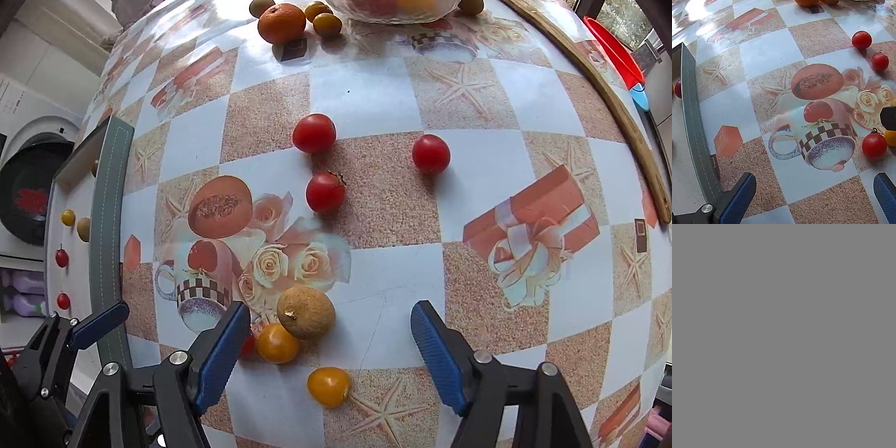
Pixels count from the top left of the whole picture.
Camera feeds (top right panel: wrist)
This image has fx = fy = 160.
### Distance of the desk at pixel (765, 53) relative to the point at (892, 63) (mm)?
About 151 mm, straight-line.

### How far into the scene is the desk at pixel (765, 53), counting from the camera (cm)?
Roughly 18.4 cm.

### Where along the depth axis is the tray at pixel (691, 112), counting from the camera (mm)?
Close to 141 mm.

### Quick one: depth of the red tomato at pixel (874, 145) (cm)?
Roughly 11.3 cm from the viewpoint.

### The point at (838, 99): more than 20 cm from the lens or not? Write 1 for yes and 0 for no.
0

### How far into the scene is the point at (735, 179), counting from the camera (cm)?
Looks like 13.5 cm.

